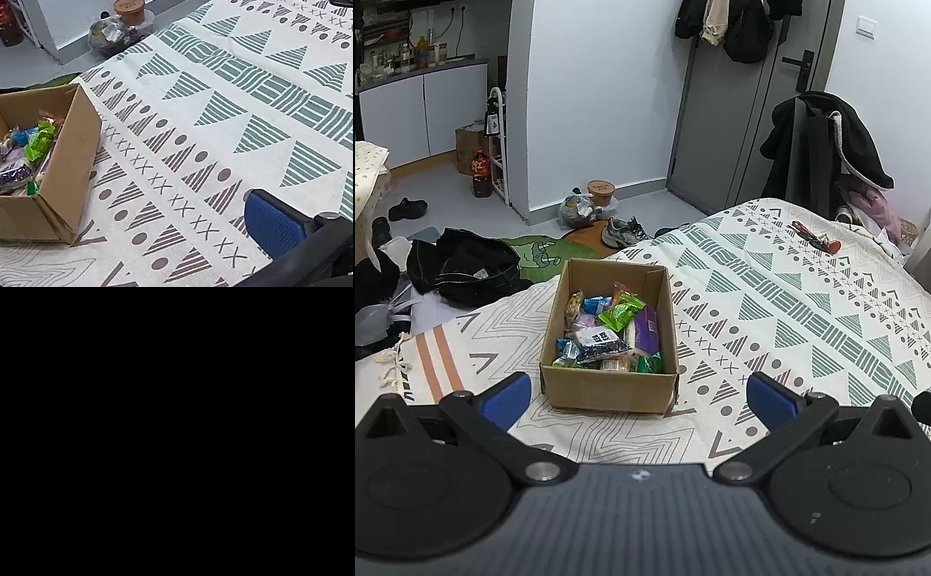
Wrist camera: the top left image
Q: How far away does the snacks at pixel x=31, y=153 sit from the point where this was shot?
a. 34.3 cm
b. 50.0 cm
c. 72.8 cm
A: b.
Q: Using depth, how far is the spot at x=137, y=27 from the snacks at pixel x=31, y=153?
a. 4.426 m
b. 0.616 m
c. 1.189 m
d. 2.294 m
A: c.
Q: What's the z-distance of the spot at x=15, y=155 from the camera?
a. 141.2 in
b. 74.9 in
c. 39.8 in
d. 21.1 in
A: d.
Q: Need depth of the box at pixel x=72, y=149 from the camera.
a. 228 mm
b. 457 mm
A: b.
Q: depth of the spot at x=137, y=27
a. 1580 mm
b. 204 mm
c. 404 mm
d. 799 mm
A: a.
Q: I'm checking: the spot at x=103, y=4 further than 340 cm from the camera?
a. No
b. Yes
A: a.
